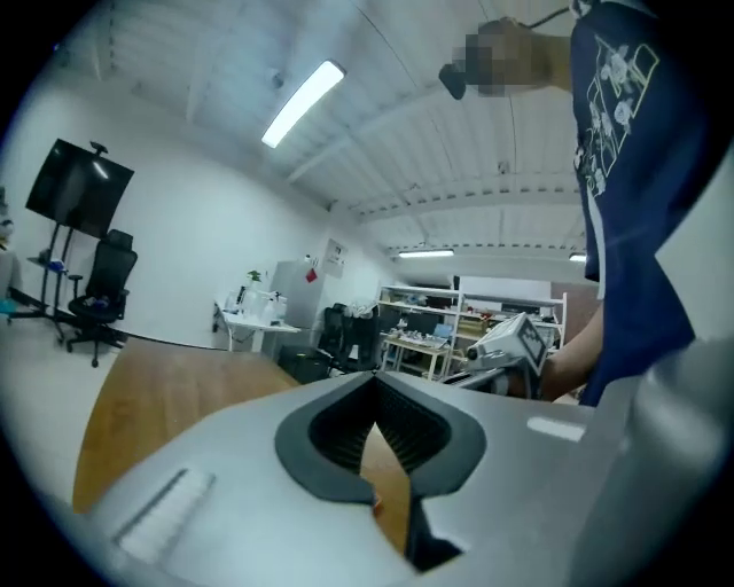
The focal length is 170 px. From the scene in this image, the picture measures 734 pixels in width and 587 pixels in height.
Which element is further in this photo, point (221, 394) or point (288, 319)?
point (288, 319)

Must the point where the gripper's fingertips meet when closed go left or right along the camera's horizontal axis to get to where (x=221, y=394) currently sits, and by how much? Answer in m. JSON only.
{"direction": "left", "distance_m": 0.414}

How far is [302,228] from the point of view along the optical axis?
8.886ft

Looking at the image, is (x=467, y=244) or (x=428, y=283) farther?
(x=428, y=283)

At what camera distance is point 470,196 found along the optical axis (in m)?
2.16

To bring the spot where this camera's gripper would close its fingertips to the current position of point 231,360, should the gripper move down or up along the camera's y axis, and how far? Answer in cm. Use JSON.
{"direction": "down", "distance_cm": 23.4}

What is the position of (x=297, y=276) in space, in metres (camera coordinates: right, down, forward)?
(-0.959, -0.167, 2.169)

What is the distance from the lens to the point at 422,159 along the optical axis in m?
1.81

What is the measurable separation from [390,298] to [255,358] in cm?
387.2

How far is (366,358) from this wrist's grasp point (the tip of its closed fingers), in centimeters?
203.8

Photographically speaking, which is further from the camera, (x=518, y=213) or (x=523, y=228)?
(x=523, y=228)

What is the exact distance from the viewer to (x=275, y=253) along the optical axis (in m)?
2.39

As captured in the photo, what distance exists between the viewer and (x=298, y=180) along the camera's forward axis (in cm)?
257.9

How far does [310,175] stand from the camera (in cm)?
244.8

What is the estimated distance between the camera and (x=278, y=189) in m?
2.31

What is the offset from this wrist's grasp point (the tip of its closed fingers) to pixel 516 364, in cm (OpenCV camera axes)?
(15.6, 3.1, 4.2)

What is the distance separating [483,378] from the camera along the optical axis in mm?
154

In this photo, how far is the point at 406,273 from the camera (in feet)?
15.30

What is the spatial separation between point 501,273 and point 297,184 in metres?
4.60

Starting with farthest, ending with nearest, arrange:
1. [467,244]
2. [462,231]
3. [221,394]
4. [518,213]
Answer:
[467,244]
[462,231]
[518,213]
[221,394]

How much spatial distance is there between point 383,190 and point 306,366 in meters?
2.75

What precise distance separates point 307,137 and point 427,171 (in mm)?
1623

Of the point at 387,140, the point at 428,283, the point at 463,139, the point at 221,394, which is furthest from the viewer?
the point at 428,283

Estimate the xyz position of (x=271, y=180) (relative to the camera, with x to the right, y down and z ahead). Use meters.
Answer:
(-1.529, -1.679, 2.192)

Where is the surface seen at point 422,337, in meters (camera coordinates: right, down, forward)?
(0.972, 0.905, 3.113)

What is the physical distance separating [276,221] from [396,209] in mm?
2046

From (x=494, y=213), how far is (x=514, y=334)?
10.405 feet
